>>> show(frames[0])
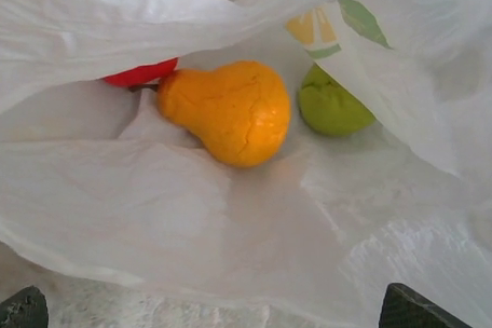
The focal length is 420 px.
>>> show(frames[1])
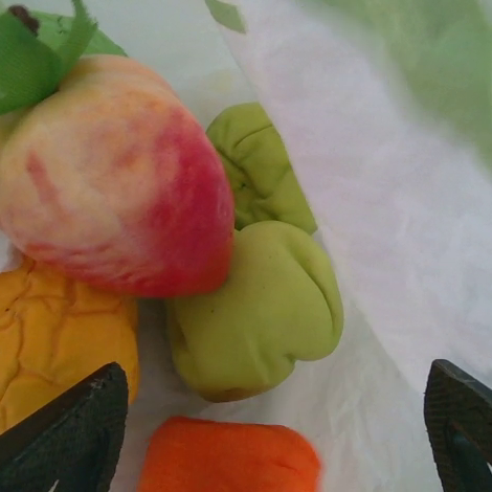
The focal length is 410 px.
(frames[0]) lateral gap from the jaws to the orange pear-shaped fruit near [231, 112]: 1.3 centimetres right
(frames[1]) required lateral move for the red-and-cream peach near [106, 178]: Left
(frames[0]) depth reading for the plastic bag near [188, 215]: 26.7 centimetres
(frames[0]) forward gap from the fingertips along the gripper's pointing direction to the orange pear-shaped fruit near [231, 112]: 18.1 centimetres
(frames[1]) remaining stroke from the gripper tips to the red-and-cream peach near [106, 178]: 0.8 centimetres
